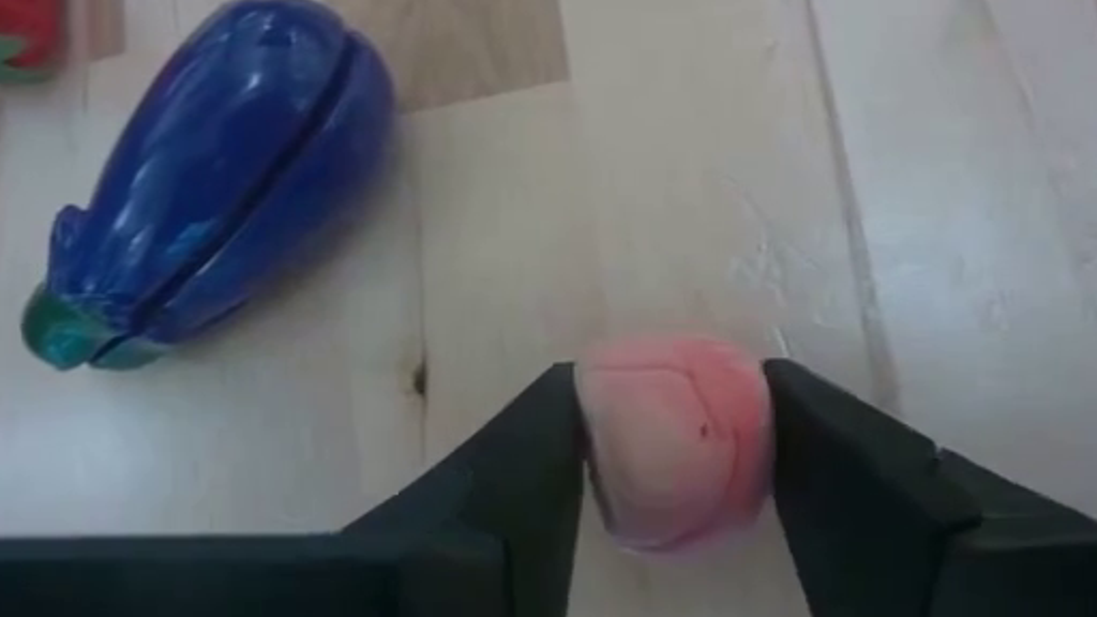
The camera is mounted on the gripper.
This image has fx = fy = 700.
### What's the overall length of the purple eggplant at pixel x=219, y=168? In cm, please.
About 6.9 cm.

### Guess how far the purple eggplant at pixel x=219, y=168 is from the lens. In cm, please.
About 9.7 cm.

